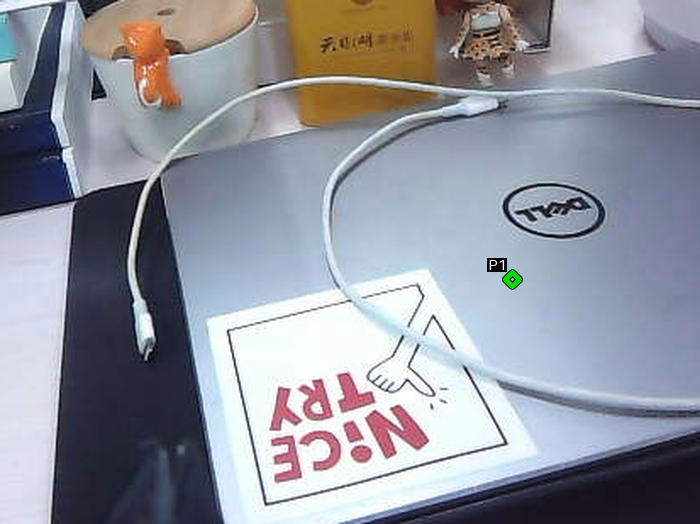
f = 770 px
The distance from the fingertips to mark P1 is 23.4 cm.
